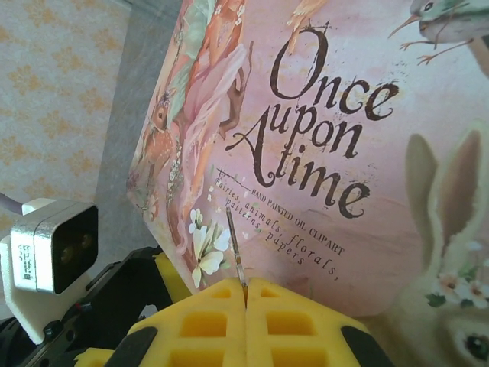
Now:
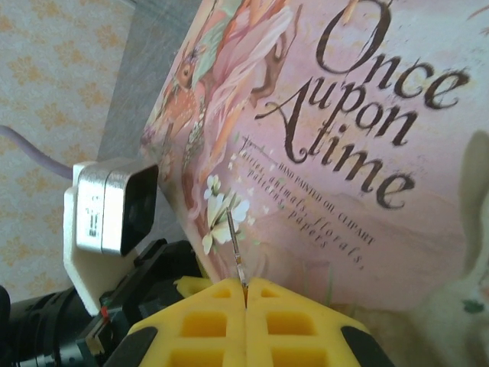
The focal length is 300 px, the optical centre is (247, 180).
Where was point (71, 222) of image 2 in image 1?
moved
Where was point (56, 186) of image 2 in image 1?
[62, 194]
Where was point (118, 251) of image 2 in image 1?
moved
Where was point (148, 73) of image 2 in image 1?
[146, 78]
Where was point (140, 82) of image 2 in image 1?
[139, 87]
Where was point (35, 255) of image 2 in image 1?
hidden
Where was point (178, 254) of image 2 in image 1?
moved
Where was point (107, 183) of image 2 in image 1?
moved
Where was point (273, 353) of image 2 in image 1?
on the gripper
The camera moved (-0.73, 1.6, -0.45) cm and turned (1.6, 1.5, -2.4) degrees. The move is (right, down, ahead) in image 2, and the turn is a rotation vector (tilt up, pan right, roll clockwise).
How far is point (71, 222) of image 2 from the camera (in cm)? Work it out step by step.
Same point in image 1: it moved, so can't triangulate
Estimated depth ≈ 14.1 cm
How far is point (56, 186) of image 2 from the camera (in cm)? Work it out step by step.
Same point in image 1: (62, 194)
Lens distortion: small
Without the rotation = (62, 194) rotated by (-1.6, -1.5, 2.4) degrees = (50, 195)
Parallax in y = 195 - 186 = 9 px, too small to triangulate
Estimated depth ≈ 63.5 cm
